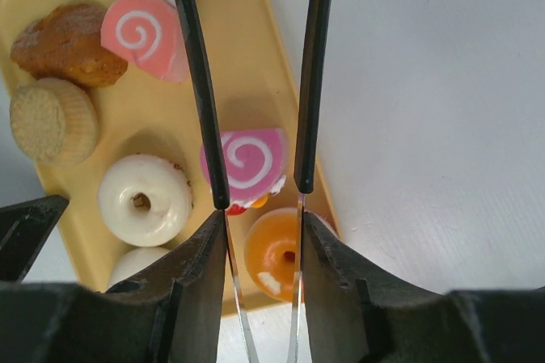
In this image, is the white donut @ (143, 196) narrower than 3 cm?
no

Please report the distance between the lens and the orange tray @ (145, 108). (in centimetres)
roughly 27.3 cm

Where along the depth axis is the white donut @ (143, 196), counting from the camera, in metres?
roughly 0.264 m

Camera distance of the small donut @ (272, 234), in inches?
roughly 9.1 in

